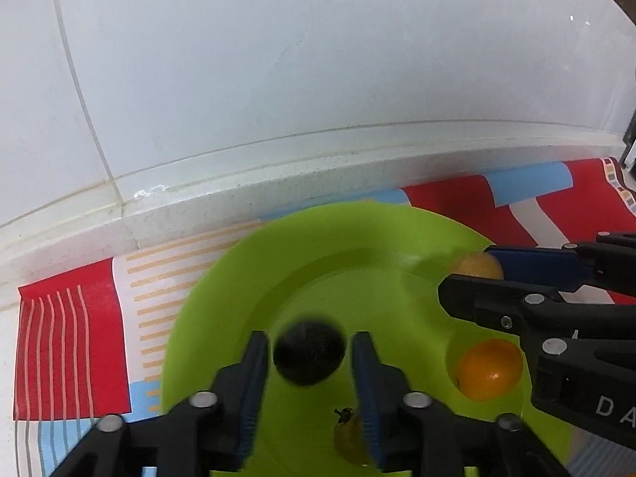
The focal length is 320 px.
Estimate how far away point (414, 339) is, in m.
0.160
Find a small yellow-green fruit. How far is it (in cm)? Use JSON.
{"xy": [351, 439], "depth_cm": 11.0}
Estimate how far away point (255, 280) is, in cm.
16.9
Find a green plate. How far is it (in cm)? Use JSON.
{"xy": [231, 281], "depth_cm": 16.5}
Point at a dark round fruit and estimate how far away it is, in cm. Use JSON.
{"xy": [310, 355], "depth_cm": 10.8}
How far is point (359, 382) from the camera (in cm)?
9.0
